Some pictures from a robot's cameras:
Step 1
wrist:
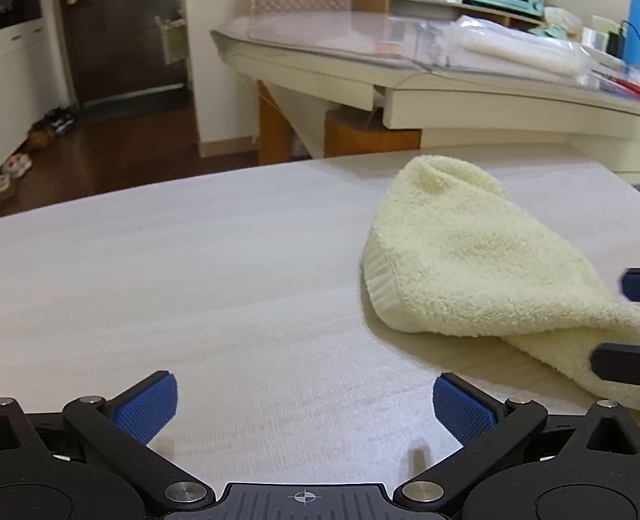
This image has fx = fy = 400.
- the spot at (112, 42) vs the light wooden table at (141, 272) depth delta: 2243 millimeters.
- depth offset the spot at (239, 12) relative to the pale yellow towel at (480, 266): 1248 millimeters.
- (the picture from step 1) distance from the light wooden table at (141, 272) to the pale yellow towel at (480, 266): 206 millimeters.
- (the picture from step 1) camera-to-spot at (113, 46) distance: 2509 millimeters.
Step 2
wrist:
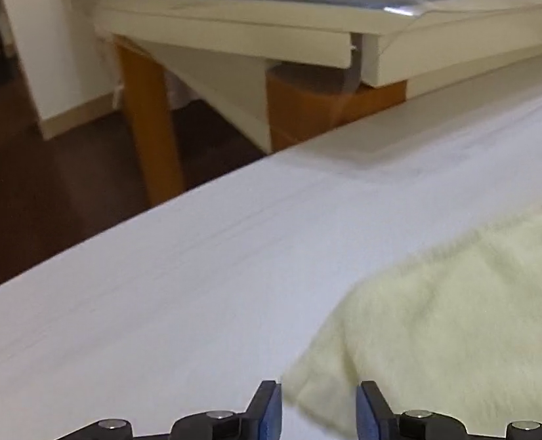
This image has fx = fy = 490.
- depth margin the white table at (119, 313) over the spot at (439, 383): 51 millimeters.
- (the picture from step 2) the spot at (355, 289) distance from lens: 229 millimeters.
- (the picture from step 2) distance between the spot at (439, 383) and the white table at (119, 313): 153 millimeters.
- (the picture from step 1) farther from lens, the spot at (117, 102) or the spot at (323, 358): The spot at (117, 102).
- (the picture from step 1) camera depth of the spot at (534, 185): 347 millimeters.
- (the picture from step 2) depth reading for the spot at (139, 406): 193 millimeters.
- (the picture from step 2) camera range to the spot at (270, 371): 201 millimeters.
